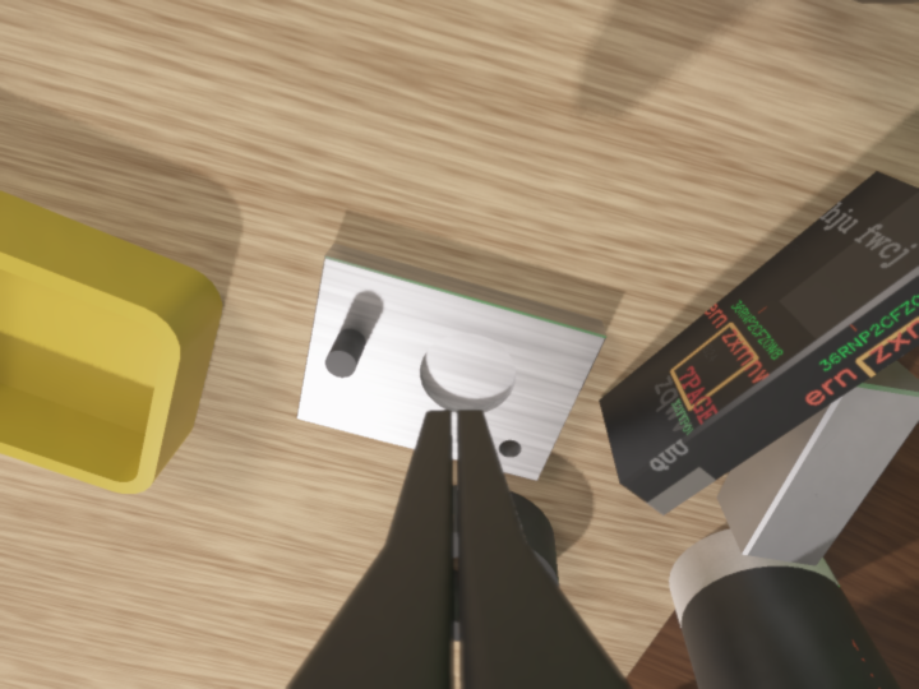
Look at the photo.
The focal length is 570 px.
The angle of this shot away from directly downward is 30°.
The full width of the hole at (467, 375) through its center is 2.5 cm.
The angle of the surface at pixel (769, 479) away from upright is 0°.
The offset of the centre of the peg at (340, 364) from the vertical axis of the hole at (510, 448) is 5.2 cm.
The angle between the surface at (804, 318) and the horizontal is 90°.
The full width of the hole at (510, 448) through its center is 0.6 cm.
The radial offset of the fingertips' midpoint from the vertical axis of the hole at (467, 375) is 1.6 cm.
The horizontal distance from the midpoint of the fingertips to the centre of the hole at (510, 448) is 4.1 cm.
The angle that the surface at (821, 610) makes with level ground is 90°.
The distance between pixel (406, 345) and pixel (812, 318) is 8.8 cm.
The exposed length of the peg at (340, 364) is 1.1 cm.
